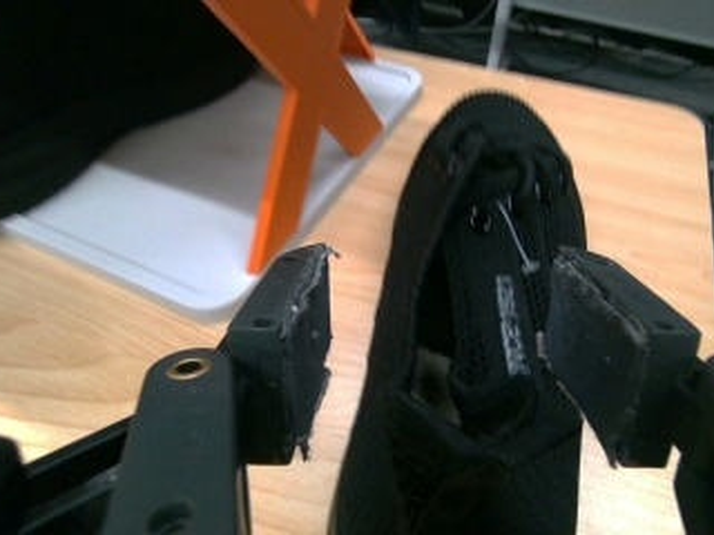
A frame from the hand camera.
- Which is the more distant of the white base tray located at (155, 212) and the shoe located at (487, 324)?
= white base tray
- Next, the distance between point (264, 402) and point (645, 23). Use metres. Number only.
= 1.659
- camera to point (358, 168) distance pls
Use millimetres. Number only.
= 312
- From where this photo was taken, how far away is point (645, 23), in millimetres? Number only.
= 1311
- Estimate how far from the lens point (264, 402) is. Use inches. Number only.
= 3.1
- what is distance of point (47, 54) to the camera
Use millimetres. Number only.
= 278
